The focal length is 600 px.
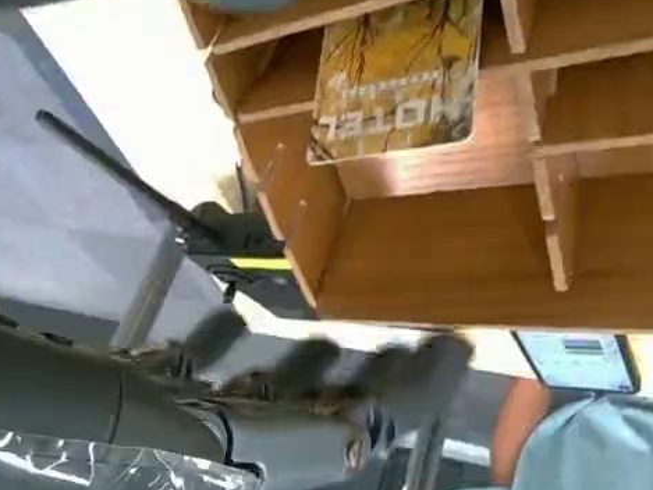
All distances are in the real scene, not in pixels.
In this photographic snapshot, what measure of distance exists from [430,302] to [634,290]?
0.070 meters

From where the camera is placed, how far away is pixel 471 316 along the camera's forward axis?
221 millimetres

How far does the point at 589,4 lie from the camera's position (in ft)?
0.497

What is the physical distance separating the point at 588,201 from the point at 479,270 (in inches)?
1.86

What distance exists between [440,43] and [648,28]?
0.157 feet

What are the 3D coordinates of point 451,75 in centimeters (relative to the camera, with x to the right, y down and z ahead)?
(3.2, -4.3, 15.4)

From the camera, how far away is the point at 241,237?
37.9cm

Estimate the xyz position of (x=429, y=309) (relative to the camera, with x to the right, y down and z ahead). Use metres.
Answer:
(0.039, 0.025, 0.232)

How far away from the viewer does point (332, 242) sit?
0.921ft

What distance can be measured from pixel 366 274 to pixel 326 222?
0.032 metres

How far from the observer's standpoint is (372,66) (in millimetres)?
170

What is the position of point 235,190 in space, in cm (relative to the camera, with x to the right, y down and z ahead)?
(-6.8, -4.1, 44.7)

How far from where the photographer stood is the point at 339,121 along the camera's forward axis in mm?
172

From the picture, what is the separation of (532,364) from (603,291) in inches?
13.99

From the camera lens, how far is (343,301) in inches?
10.13

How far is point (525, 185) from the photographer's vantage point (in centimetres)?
25.0

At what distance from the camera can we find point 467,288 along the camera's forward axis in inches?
9.05
